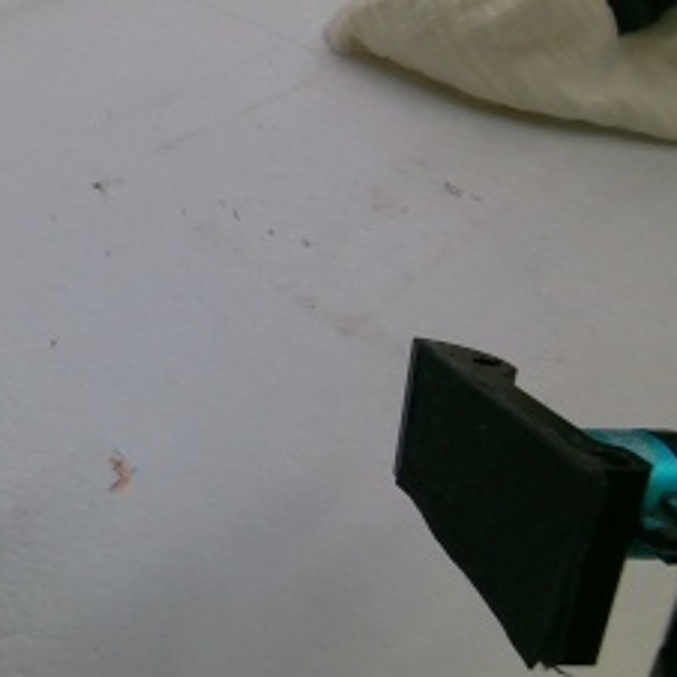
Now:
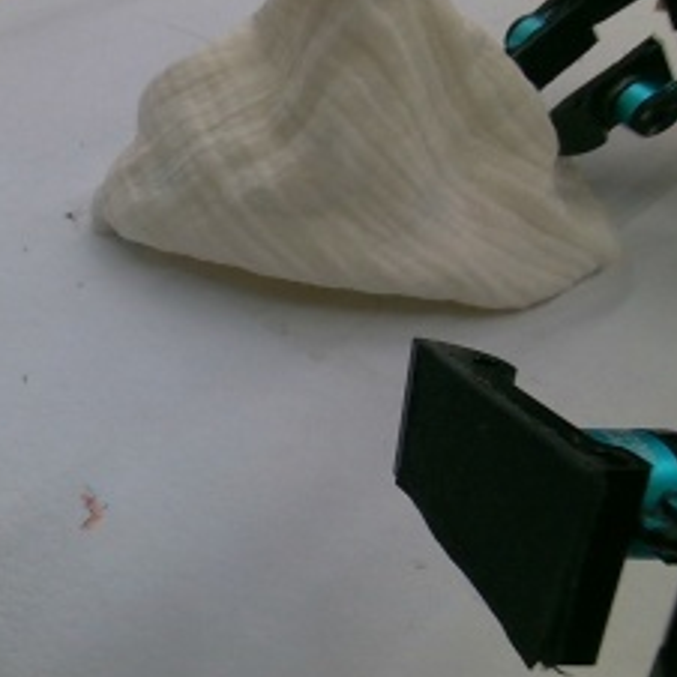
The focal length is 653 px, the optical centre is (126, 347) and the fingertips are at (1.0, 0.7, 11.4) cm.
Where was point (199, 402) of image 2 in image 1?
[227, 372]
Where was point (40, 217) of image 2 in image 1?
[67, 186]
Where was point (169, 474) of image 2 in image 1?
[197, 441]
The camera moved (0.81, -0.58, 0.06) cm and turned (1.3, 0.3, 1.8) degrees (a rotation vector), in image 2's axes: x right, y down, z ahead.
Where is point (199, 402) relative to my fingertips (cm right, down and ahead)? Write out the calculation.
In image 1: (227, 372)
Lens distortion: small
Without the rotation = (227, 372) rotated by (-1.3, -0.3, -1.8) degrees = (225, 384)
Disparity in x = 225 - 199 = 26 px
Pixels from centre = 225 - 126 = 99 px
Depth = (focal length × move right - pixels from centre × move ahead) / disparity = (653 × 0.81 - 99 × 0.06) / 26 = (528.93 - 5.94) / 26 = 522.99 / 26 = 20.1 cm
Right of the camera = (x - centre x) × depth / focal length = (199 - 126) × 20.1 / 653 = 2.2 cm
Down from the camera = (y - centre y) × depth / focal length = (402 - 347) × 20.1 / 653 = 1.7 cm
Offset = (right, down, depth) - fingertips = (2.2, 1.7, 20.1) - (1.0, 0.7, 11.4) = (1.2, 1.0, 8.7) cm
If I closed now, would that point be between the fingertips? no
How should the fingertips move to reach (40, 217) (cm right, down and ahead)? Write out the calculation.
In image 1: (67, 186)
Lens distortion: small
Without the rotation = (67, 186) rotated by (-1.3, -0.3, -1.8) degrees = (59, 204)
Disparity in x = 59 - 40 = 19 px
Pixels from centre = 59 - 126 = -67 px
Depth = (focal length × move right - pixels from centre × move ahead) / disparity = (653 × 0.81 - (-67) × 0.06) / 19 = (528.93 - (-4.02)) / 19 = 532.95 / 19 = 28.1 cm
Right of the camera = (x - centre x) × depth / focal length = (40 - 126) × 28.1 / 653 = -3.7 cm
Down from the camera = (y - centre y) × depth / focal length = (217 - 347) × 28.1 / 653 = -5.6 cm
Offset = (right, down, depth) - fingertips = (-3.7, -5.6, 28.1) - (1.0, 0.7, 11.4) = (-4.7, -6.3, 16.7) cm
If I closed now, would that point be between the fingertips? no
